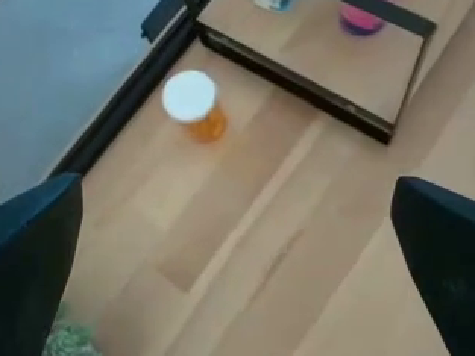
How wide does the hand have to open to take the white cap at (191, 88) in m? No need to be exact. Number only. 0.04
